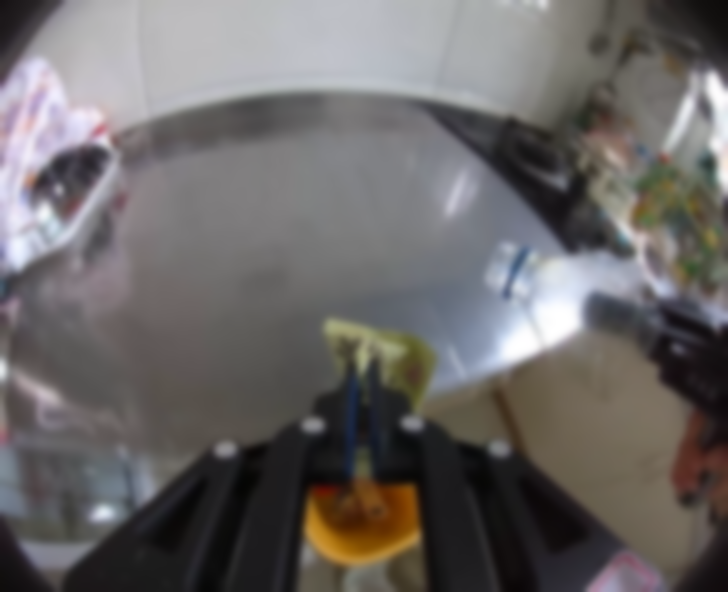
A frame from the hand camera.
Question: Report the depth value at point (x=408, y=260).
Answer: 256 mm

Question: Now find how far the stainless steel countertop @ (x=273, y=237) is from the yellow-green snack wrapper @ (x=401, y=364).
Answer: 179 mm

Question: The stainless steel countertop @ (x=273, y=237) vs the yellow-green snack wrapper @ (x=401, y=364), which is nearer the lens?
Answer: The yellow-green snack wrapper

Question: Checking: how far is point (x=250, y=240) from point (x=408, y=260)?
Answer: 151 mm

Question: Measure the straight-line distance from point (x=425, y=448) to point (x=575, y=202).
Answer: 570 mm

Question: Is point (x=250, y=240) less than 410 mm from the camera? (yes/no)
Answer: Yes

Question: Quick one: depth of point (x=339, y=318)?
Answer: 212 mm

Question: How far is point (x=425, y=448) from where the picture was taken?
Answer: 66 mm

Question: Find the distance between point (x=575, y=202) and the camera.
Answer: 403 mm

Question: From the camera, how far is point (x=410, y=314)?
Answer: 223 mm

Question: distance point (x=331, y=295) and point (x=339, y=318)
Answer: 21 mm

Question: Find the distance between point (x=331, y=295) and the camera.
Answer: 223 mm

